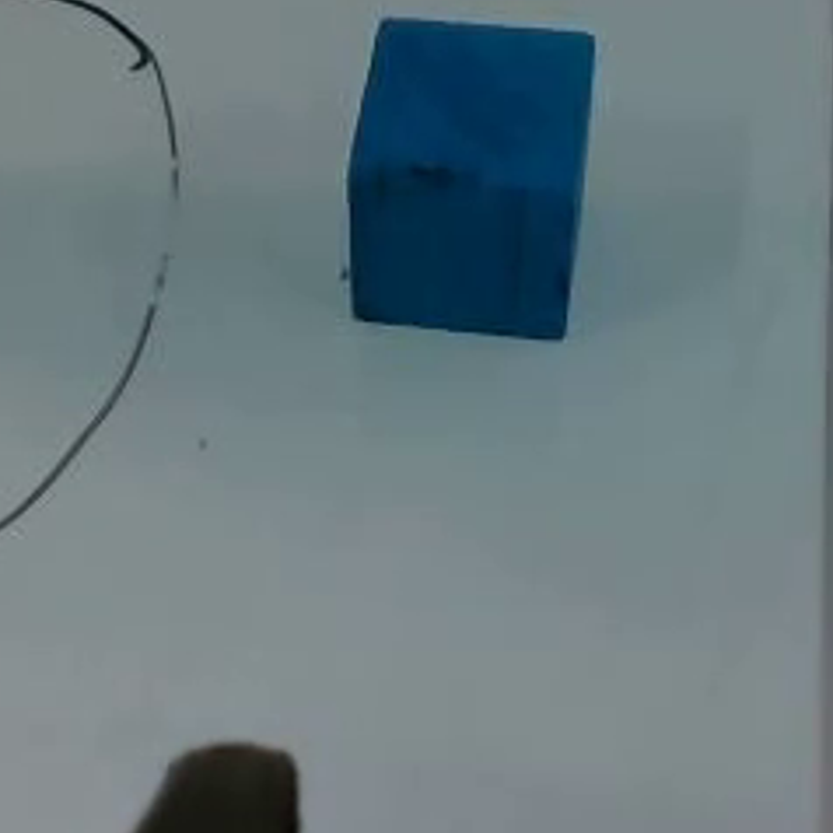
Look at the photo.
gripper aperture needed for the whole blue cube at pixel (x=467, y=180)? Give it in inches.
1.9
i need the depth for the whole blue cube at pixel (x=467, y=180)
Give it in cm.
44.1
